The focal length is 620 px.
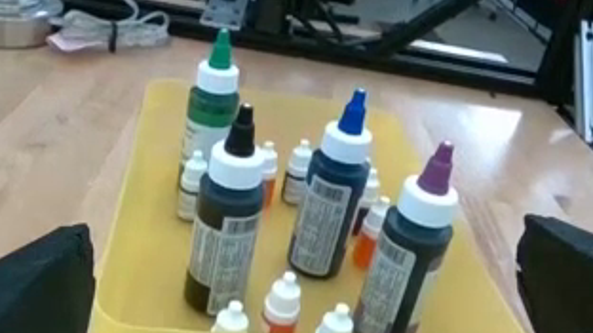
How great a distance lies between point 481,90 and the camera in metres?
0.780

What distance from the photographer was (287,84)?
0.669 m

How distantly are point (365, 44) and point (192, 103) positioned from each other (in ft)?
1.384

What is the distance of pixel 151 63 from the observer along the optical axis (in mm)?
640

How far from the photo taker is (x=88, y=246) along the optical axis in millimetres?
101

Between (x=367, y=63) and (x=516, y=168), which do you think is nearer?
(x=516, y=168)

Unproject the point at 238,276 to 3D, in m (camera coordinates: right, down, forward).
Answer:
(-0.031, 0.058, 0.327)

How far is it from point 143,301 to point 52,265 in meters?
0.265

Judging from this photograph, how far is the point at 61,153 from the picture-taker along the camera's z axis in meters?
0.450

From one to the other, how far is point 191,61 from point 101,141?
0.216 meters

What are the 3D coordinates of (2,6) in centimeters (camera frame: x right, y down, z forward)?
(-30.8, -16.7, 61.2)

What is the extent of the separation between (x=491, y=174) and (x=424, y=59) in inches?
10.18

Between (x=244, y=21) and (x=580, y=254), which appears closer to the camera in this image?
(x=580, y=254)

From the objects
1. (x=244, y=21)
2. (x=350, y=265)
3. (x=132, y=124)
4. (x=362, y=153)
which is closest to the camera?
(x=362, y=153)

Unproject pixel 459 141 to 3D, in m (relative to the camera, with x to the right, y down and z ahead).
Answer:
(0.159, -0.025, 0.626)

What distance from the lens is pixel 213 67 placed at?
0.373 m

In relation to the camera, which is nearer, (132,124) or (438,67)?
(132,124)

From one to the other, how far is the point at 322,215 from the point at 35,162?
21.8cm

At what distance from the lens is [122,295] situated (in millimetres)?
338

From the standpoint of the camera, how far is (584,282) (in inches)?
3.61

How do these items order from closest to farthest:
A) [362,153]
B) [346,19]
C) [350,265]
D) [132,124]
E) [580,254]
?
[580,254], [362,153], [350,265], [132,124], [346,19]

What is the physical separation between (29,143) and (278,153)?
19.2 centimetres

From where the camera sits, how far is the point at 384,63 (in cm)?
76.4
